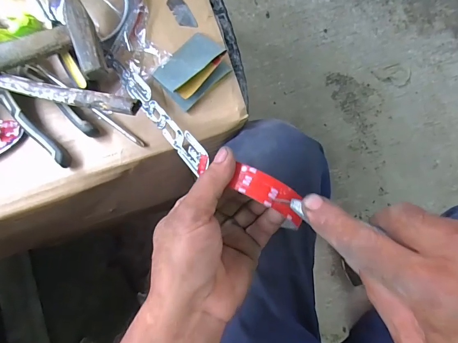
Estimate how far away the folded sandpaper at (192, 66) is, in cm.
34.2
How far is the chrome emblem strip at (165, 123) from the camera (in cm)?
31.9
